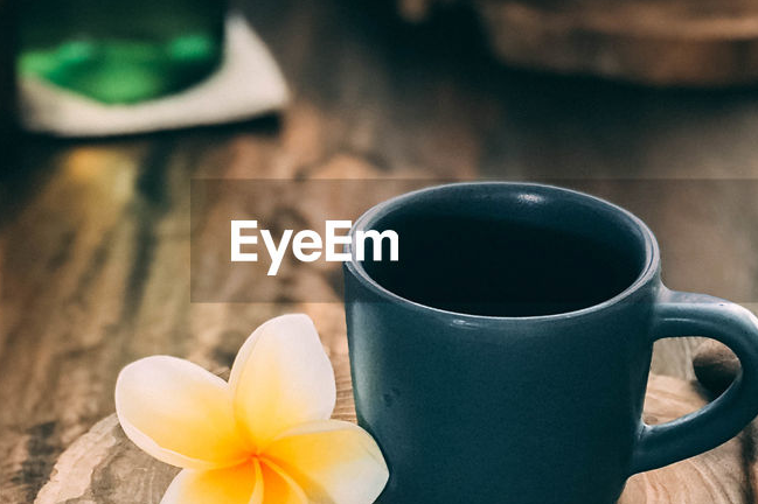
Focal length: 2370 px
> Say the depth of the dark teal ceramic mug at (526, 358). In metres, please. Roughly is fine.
0.60 m
